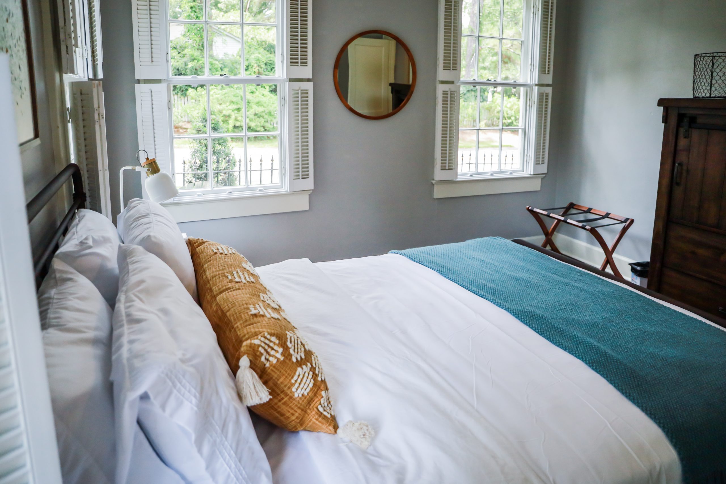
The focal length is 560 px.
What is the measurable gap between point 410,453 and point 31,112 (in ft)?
4.99

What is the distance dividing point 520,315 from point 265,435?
1106mm

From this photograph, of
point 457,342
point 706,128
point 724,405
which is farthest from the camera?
point 706,128

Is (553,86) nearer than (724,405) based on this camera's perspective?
No

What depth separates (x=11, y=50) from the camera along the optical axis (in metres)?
1.48

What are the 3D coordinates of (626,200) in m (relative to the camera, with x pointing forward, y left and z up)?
(4.41, -2.09, 0.33)

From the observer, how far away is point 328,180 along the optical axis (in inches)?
164

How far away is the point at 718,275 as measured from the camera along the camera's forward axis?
315 centimetres

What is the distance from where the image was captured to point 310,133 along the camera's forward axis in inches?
156

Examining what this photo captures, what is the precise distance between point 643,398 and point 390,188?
2988 mm

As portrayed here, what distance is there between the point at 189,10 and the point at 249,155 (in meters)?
1.00

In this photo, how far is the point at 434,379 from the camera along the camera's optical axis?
168 centimetres

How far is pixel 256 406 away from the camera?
1.39m

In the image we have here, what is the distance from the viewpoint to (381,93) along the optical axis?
4.21m

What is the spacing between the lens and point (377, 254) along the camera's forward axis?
14.6ft

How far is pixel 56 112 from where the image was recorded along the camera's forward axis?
2.29 metres

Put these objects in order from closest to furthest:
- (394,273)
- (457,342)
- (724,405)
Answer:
(724,405) < (457,342) < (394,273)

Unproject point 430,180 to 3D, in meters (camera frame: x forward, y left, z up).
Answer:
(4.54, -0.55, 0.51)

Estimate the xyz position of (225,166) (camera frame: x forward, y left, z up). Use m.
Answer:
(3.88, 0.96, 0.53)

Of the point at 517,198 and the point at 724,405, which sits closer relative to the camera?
the point at 724,405

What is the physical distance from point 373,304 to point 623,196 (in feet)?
10.00

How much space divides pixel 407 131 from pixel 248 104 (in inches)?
49.2

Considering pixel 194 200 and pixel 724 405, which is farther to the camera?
pixel 194 200
